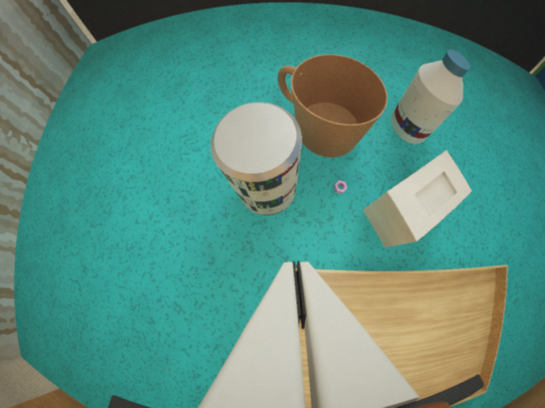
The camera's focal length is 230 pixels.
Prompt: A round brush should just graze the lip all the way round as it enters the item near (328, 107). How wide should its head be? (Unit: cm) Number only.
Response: 9.7

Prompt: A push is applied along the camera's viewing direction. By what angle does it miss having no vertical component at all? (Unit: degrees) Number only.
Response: 75

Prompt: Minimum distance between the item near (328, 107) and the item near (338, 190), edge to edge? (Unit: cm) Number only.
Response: 3.2

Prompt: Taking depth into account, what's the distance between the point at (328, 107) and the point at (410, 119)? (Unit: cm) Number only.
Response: 11.0

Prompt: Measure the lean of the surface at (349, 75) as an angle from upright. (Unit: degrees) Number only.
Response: 5

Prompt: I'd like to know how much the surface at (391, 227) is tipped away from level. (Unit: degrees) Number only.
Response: 90

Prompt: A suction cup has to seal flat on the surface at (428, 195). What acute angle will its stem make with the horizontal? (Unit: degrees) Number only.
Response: 90

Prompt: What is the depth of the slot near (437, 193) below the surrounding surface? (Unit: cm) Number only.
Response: 0.5

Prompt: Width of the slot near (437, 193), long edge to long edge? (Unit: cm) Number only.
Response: 2.6

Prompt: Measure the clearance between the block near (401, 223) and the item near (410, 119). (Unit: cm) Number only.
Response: 4.7

